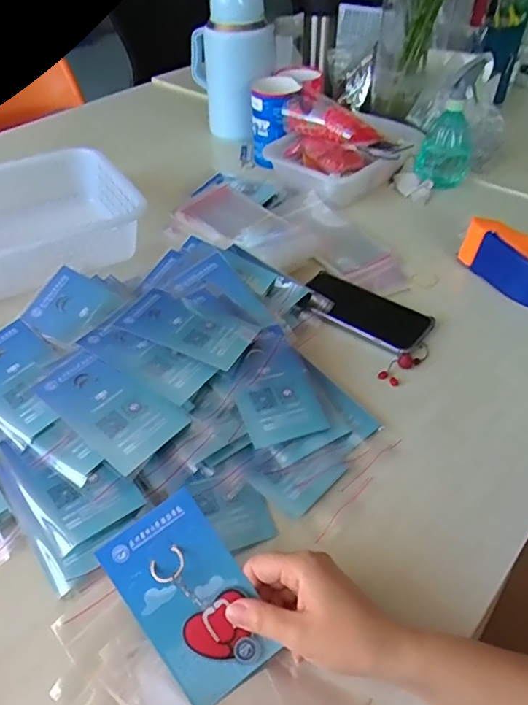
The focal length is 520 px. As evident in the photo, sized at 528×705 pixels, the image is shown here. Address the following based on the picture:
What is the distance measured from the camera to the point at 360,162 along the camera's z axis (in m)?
0.866

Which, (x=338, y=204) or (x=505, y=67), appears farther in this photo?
(x=505, y=67)

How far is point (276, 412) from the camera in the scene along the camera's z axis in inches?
20.00

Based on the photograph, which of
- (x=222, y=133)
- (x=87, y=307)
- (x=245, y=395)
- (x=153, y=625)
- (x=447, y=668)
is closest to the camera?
(x=447, y=668)

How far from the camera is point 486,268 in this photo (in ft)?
2.317

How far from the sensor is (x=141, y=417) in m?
0.482

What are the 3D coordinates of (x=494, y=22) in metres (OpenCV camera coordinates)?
(0.518, -0.739, 1.216)

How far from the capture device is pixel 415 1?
37.74 inches

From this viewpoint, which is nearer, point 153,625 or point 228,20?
point 153,625

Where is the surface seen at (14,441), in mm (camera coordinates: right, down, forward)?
(-230, 83, 477)

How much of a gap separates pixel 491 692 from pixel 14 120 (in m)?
1.542

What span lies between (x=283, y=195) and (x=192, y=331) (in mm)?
451

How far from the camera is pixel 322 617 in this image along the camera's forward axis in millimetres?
332

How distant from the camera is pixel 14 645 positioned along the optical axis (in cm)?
38.2

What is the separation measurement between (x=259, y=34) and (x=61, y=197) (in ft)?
1.564

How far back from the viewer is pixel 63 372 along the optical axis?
51.0 centimetres

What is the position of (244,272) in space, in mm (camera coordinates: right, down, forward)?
(-24, -98, 654)

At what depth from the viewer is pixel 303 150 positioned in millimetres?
883

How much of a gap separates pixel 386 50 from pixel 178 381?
0.880m

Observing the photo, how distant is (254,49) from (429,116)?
347mm

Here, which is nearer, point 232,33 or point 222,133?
point 232,33

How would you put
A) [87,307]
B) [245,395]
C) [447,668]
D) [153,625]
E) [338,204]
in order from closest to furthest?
[447,668] → [153,625] → [245,395] → [87,307] → [338,204]

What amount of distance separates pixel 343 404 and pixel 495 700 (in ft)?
0.925
